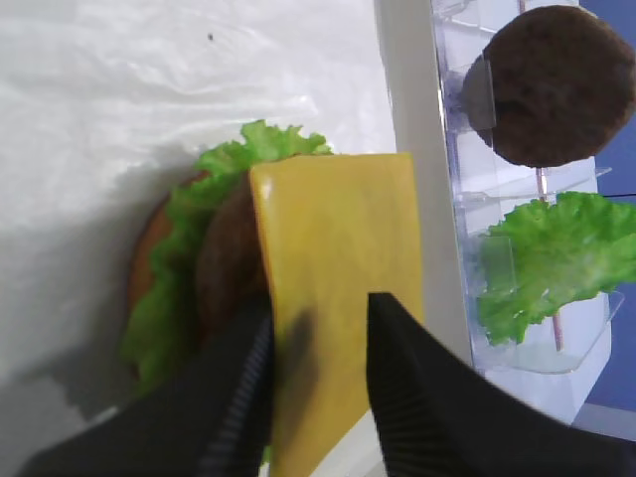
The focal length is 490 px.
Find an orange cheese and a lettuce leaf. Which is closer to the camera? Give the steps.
Orange cheese: at (339, 226), depth ≈ 13.1 cm
Lettuce leaf: at (572, 245), depth ≈ 29.0 cm
Comparison: 13.1 < 29.0
Answer: orange cheese
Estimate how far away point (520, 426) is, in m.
0.06
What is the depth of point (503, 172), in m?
0.36
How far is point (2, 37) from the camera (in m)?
0.13
